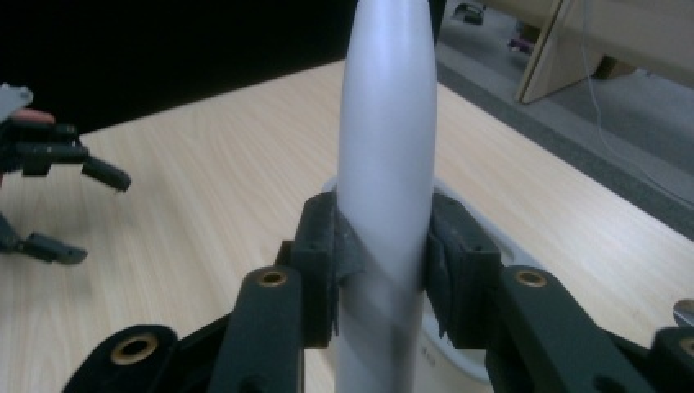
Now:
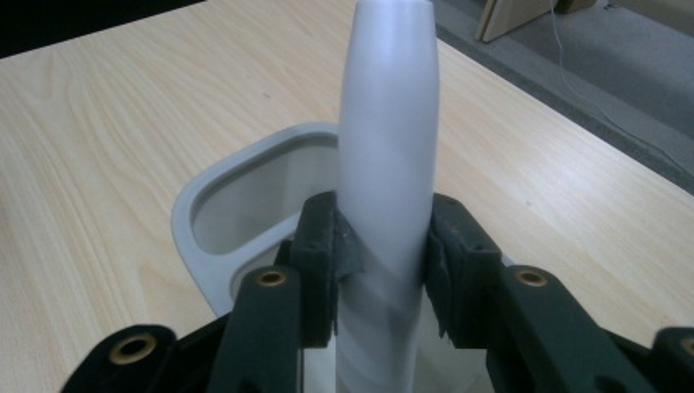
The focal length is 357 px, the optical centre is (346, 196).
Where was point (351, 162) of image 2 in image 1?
moved
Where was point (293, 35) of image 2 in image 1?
hidden
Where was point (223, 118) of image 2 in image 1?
[313, 156]
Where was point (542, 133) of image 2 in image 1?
[552, 178]
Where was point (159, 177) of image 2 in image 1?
[271, 193]
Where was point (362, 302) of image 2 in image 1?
moved
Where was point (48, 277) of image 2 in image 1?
[203, 250]
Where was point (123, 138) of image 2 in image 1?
[246, 166]
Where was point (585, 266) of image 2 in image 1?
[577, 274]
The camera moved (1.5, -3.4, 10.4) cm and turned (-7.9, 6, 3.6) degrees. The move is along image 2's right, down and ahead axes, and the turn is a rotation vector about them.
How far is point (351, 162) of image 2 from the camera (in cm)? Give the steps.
Match in image 1: it moved, so can't triangulate
Estimated depth ≈ 8.8 cm
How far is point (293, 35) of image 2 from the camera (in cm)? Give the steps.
Match in image 1: hidden, so can't triangulate
Estimated depth ≈ 36.3 cm
